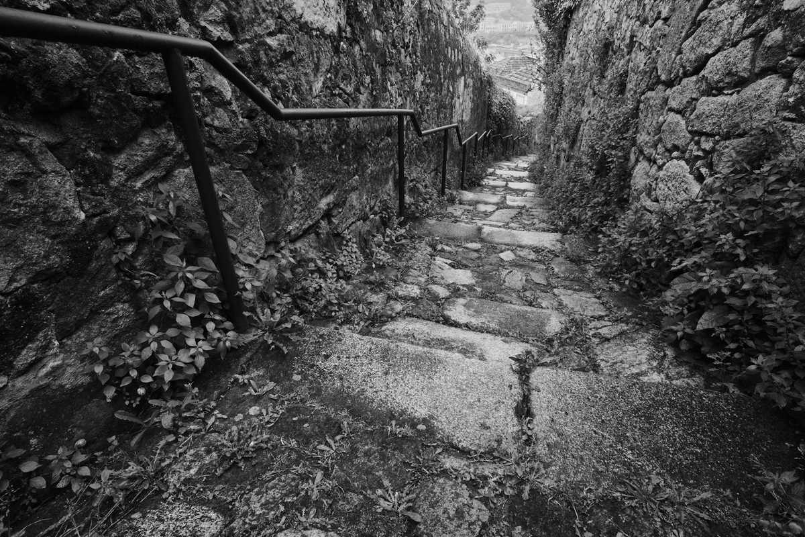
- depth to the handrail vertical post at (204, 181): 128 cm
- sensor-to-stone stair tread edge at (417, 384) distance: 137 cm
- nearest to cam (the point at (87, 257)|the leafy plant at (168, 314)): the point at (87, 257)
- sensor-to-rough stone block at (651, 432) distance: 120 cm
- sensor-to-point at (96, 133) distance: 113 cm
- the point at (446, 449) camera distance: 117 cm
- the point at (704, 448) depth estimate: 115 cm
